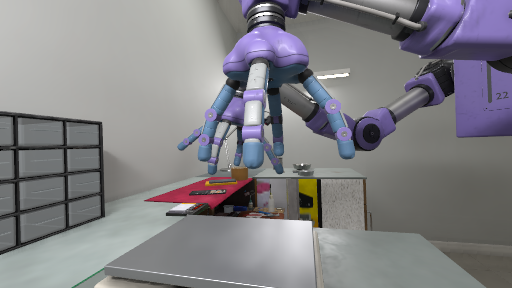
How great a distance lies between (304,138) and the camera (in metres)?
2.382

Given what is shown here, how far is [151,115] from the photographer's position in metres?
1.098

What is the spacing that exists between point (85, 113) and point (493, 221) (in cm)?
322.6

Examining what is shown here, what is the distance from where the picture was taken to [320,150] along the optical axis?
2.340m

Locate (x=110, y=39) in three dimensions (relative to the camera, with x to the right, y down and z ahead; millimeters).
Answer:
(-613, -440, 879)

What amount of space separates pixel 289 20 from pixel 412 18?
240.3 centimetres

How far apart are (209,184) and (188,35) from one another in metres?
1.078

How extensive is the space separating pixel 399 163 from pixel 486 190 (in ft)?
2.520

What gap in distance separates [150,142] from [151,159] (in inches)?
3.49

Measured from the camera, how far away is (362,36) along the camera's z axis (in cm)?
223.7

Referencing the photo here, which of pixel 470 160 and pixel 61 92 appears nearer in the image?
pixel 61 92

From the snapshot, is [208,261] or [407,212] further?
[407,212]

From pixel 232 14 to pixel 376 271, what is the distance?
248.3cm

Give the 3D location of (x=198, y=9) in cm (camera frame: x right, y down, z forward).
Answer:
(-45.0, -105.3, 163.5)

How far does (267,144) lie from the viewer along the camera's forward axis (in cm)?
54.1

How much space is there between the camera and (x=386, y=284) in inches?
12.00

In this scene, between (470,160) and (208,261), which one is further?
(470,160)

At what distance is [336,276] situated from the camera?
327 mm

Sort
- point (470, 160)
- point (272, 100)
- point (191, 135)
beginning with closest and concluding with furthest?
point (272, 100), point (191, 135), point (470, 160)

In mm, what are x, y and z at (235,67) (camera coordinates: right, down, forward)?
(-29, -107, 291)

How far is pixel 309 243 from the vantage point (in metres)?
0.241

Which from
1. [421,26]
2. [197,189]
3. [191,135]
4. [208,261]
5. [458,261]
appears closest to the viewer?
[208,261]

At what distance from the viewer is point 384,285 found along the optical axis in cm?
30.3
